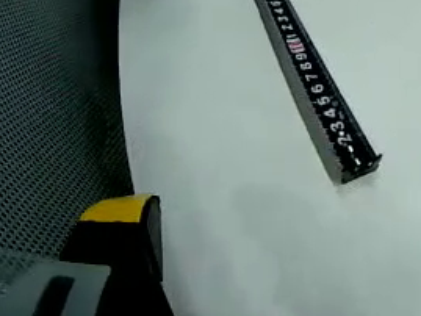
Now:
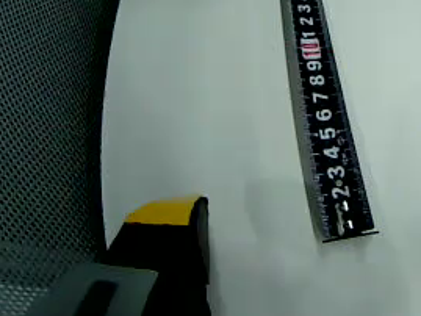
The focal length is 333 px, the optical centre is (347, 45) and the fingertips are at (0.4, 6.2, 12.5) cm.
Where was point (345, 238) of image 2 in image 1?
[357, 177]
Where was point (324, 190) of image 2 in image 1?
[331, 139]
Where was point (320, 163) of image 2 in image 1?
[323, 121]
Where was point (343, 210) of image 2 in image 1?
[349, 152]
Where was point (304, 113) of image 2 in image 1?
[303, 89]
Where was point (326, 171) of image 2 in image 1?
[329, 126]
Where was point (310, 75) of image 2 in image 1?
[300, 63]
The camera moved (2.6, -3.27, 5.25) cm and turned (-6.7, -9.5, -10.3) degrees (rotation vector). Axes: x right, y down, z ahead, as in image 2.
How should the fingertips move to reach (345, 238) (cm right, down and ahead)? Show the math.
Match in image 1: (357, 177)
Lens distortion: too large to triangulate
Depth by eye ≈ 13.3 cm
Right of the camera ≈ -0.1 cm
Down from the camera ≈ 8.8 cm
Offset = (right, down, depth) - fingertips = (-0.1, 8.8, 13.3) - (0.4, 6.2, 12.5) = (-0.5, 2.6, 0.8) cm
Between the fingers? no
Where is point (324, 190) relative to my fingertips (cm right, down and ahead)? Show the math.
Match in image 1: (331, 139)
Lens distortion: noticeable, but triangulation still works here
Without the rotation = (331, 139) rotated by (6.7, 9.5, 10.3) degrees = (373, 99)
Parallax in y = 99 - 190 = -91 px
Pixels from centre = 99 - 45 = 54 px
Depth = (focal length · move down - pixels from centre · move ahead) / parallax = (333 · (-3.27) - 54 · 5.25) / (-91) = (-1088.91 - 283.5) / (-91) = -1372.41 / (-91) = 15.1 cm
Right of the camera ≈ -1.1 cm
Down from the camera ≈ 7.0 cm
Offset = (right, down, depth) - fingertips = (-1.1, 7.0, 15.1) - (0.4, 6.2, 12.5) = (-1.5, 0.8, 2.6) cm
Between the fingers? no
